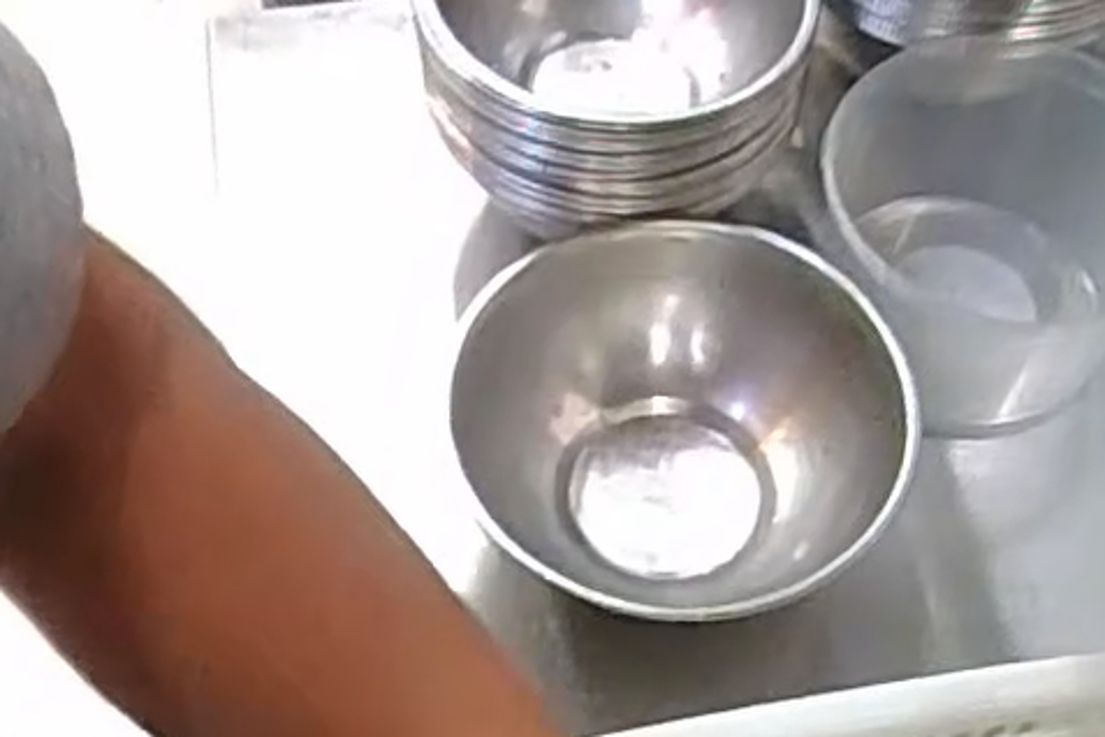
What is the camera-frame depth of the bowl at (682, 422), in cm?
55.5
